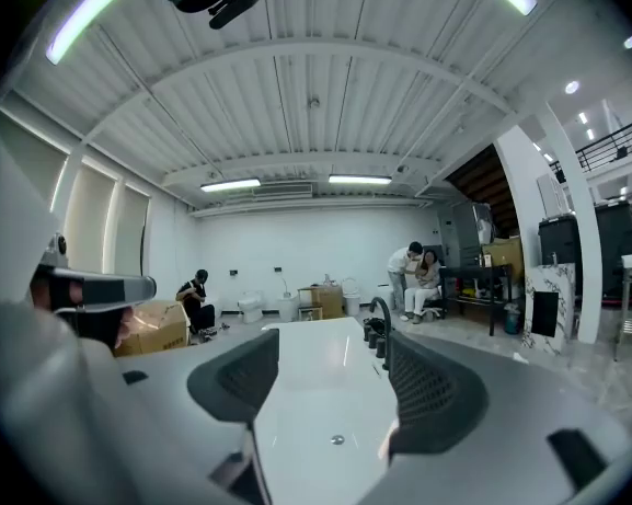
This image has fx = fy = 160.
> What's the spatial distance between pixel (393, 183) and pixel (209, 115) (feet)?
13.1 feet
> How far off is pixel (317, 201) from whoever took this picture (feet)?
It's roughly 12.7 feet from the lens.
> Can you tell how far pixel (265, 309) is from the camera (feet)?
Roughly 13.3 feet from the viewpoint.
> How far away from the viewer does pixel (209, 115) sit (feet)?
I'd estimate 5.4 feet.
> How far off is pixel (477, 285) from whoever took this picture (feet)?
6.2 feet or so.
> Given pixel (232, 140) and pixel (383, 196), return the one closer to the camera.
Pixel (232, 140) is the nearer one.
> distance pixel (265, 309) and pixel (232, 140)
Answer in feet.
Best guess: 12.1 feet.
